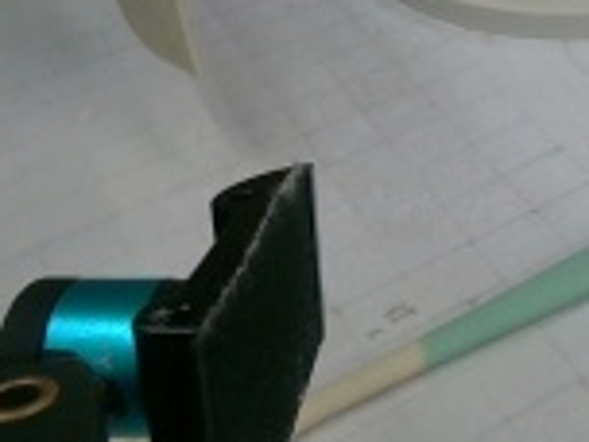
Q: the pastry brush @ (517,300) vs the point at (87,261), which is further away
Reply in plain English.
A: The point at (87,261), I'd say.
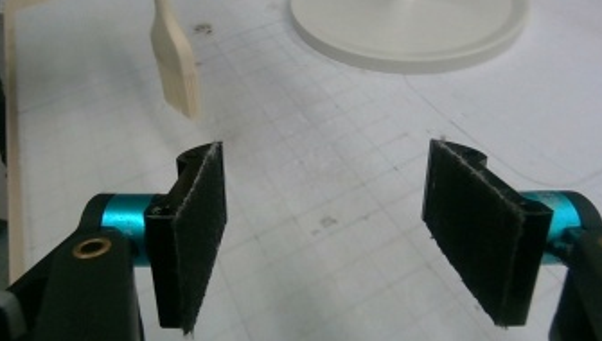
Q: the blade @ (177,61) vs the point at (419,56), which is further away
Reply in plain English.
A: The point at (419,56), I'd say.
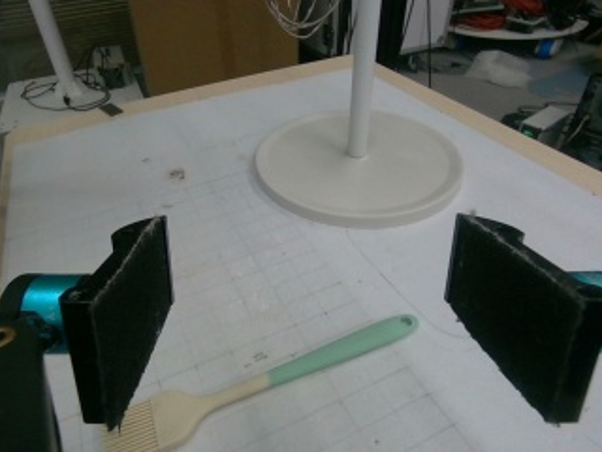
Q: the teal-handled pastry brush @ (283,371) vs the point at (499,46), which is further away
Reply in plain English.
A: The point at (499,46), I'd say.
